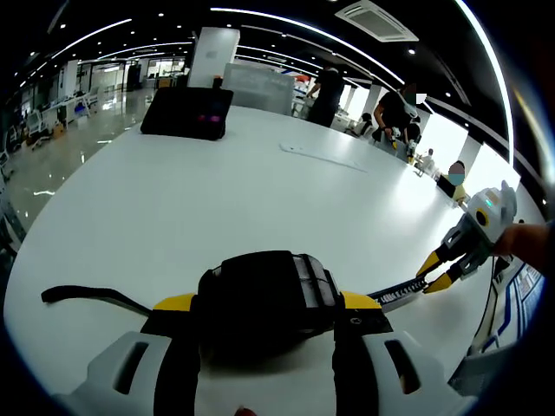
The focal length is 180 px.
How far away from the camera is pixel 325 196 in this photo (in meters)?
0.337

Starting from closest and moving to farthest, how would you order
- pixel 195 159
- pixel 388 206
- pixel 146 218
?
pixel 146 218 < pixel 195 159 < pixel 388 206

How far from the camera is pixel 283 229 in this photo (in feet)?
0.784

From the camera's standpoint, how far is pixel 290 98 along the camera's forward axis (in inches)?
42.27

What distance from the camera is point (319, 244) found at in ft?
0.765

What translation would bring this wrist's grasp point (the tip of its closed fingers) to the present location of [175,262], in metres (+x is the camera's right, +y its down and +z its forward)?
(-0.101, -0.006, 0.046)

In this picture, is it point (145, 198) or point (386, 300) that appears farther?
point (145, 198)

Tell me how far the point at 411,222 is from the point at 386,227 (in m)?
0.145

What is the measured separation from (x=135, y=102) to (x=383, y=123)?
505.3 cm

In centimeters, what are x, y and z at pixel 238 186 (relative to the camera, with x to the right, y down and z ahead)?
(-5.5, -3.8, 28.7)

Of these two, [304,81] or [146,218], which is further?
[304,81]

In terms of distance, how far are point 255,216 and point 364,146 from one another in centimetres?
98.9

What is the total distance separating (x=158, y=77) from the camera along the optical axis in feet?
11.750

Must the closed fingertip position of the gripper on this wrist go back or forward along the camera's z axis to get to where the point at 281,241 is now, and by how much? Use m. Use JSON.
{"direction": "forward", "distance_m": 0.107}

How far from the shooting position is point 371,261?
0.232 metres

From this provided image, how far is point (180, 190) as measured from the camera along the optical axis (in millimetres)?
245

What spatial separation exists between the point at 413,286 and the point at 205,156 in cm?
43.1

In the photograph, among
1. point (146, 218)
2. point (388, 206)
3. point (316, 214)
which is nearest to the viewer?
point (146, 218)

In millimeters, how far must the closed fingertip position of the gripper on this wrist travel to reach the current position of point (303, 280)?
42

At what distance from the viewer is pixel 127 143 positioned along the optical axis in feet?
1.047

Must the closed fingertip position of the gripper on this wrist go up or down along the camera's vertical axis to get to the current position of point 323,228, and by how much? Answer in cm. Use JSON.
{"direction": "up", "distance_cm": 3.2}

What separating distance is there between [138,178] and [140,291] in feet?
0.654

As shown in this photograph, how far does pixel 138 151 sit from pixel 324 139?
702mm

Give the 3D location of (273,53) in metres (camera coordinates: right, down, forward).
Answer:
(0.025, -5.457, 4.619)

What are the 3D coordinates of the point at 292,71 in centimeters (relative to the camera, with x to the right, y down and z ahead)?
(70.5, -495.3, 513.0)

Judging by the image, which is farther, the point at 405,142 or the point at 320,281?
the point at 405,142

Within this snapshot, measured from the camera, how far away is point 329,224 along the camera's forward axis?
27.2 cm
